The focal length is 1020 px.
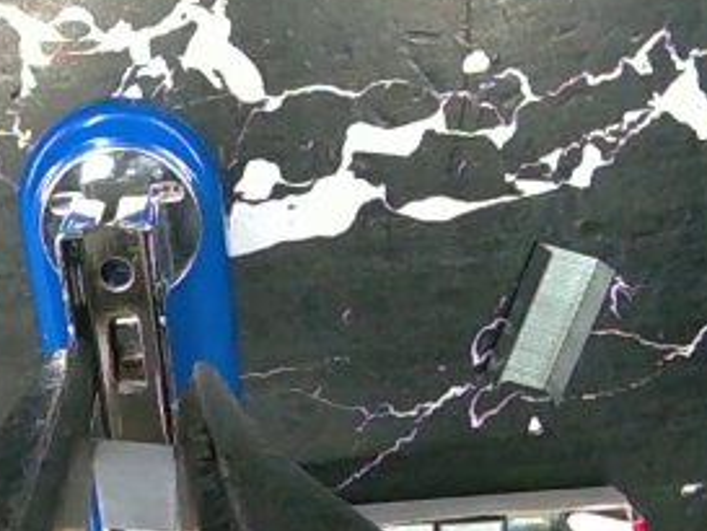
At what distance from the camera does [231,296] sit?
18.7 centimetres

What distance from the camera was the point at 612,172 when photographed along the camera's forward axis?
0.20 m

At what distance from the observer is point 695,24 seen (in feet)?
0.63

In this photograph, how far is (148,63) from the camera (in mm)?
177

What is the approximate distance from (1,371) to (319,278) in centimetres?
6.4

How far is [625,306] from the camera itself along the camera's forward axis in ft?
0.68

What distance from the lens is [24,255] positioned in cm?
17.9

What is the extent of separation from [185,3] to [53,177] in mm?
38

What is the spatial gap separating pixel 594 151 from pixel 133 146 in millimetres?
83

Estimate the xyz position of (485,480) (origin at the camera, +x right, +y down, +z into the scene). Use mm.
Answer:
(25, 43, 211)

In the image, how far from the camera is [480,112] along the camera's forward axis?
18.9 cm

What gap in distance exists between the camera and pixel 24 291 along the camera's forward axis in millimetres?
184

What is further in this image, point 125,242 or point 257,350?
point 257,350

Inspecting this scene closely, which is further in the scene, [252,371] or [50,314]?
[252,371]

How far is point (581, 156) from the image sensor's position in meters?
0.20

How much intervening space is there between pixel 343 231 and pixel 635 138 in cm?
5.5

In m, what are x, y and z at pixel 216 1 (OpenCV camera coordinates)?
(-0.024, -0.046, 0.176)

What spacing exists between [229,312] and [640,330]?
7.9 centimetres

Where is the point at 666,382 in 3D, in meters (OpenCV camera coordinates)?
(0.059, 0.022, 0.211)

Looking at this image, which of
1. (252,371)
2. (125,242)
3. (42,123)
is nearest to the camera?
(125,242)

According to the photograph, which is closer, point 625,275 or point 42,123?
point 42,123

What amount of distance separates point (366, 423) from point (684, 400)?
0.202 feet

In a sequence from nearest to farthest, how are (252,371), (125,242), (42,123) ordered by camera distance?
(125,242) → (42,123) → (252,371)
